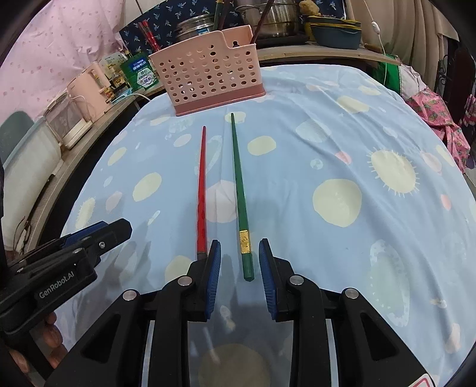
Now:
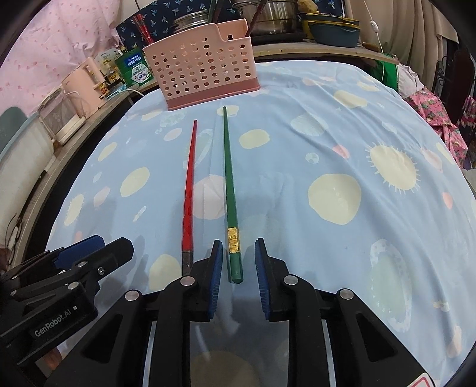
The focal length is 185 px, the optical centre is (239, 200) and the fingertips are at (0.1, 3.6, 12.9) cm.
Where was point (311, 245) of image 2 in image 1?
[315, 247]
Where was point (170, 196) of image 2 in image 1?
[182, 200]
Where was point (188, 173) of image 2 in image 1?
[200, 178]
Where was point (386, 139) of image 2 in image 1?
[386, 144]
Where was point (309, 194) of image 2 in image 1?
[314, 198]
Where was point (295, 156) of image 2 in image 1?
[300, 162]
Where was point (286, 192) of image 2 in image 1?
[292, 197]
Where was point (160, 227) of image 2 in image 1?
[174, 230]
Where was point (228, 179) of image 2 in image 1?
[238, 185]
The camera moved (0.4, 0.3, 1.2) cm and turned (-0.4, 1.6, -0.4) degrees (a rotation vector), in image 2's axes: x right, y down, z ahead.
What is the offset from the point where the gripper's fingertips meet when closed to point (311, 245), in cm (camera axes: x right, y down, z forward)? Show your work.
In image 1: (315, 247)
Lens distortion: small
Without the rotation = (315, 247) rotated by (0.4, -1.6, 0.4) degrees = (309, 246)
Shift in x = 309 − 311 = -2 px, too small to triangulate
Depth by eye ≈ 11.7 cm
Right of the camera ≈ 5.0 cm
Down from the camera ≈ 3.1 cm
From the fingertips = (right, down, depth) − fingertips = (5.0, 3.1, 11.7) − (0.1, 3.6, 12.9) = (4.9, -0.5, -1.2) cm
Would closing now pinch that exact spot? maybe
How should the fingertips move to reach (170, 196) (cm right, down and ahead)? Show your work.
In image 1: (182, 200)
Lens distortion: small
Without the rotation = (182, 200) rotated by (0.4, -1.6, 0.4) degrees = (176, 198)
Shift in x = 176 − 170 = 6 px, too small to triangulate
Depth by eye ≈ 17.3 cm
Right of the camera ≈ -6.7 cm
Down from the camera ≈ -0.3 cm
From the fingertips = (right, down, depth) − fingertips = (-6.7, -0.3, 17.3) − (0.1, 3.6, 12.9) = (-6.8, -3.9, 4.4) cm
Would closing now pinch that exact spot? no
